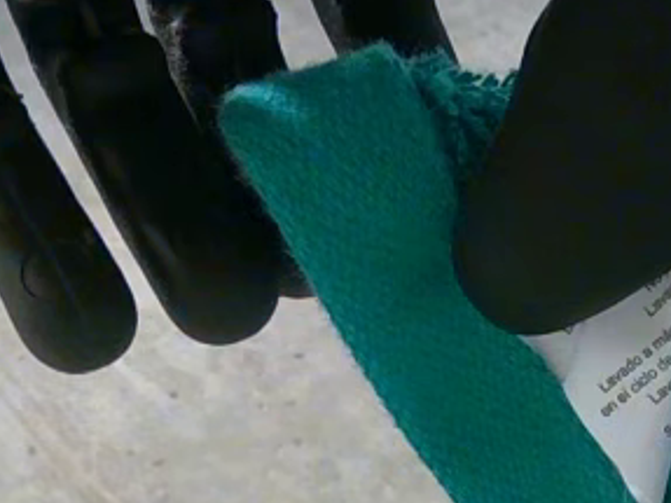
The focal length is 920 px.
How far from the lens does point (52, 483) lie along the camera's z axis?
0.802 metres

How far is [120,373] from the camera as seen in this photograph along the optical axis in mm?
887

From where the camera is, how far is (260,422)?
855 millimetres

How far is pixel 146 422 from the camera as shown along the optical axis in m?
0.850

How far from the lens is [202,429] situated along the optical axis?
847 millimetres

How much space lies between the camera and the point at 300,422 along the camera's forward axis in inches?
33.74
